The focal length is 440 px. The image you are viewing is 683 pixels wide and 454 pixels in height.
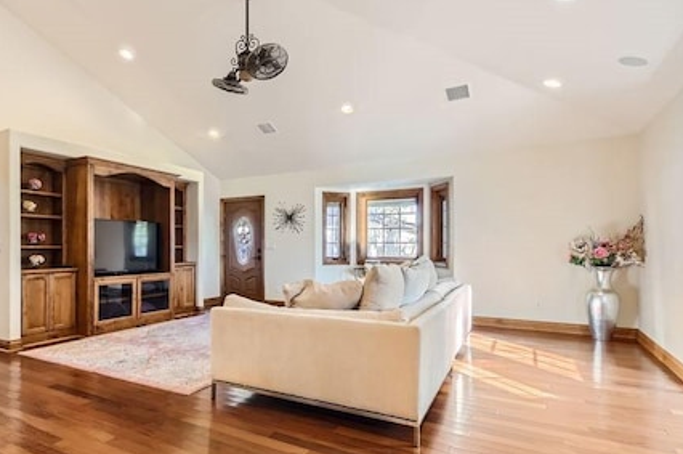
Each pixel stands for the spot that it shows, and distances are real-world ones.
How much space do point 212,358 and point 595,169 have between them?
5301 millimetres

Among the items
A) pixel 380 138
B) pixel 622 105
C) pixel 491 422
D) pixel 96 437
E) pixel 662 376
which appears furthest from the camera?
pixel 380 138

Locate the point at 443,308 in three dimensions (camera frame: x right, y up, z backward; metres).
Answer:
(0.73, -0.62, -3.40)

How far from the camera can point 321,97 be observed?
5.78 m

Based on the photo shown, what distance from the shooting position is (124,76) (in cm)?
595

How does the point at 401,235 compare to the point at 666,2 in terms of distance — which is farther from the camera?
the point at 401,235

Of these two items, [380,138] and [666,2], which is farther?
[380,138]

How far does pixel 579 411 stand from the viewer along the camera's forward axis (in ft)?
10.6

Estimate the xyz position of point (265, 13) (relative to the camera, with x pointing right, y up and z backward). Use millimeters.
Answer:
(-807, 2164, -4562)

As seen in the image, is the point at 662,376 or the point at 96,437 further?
the point at 662,376

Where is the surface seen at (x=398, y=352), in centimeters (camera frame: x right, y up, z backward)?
(31, -74, -262)

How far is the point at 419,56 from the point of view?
16.3 feet

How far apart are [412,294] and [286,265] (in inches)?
184

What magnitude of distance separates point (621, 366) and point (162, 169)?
605 cm

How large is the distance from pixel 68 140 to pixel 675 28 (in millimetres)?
6412

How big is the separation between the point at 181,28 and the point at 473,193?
14.5 feet

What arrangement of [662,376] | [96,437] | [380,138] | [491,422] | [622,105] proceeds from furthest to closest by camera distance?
1. [380,138]
2. [622,105]
3. [662,376]
4. [491,422]
5. [96,437]

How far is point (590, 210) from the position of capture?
6075mm

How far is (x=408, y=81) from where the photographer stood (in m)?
5.33

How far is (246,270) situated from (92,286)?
11.1ft

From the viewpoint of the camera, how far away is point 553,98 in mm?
5442

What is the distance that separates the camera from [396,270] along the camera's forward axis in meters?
3.28

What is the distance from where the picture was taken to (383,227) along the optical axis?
7805 mm
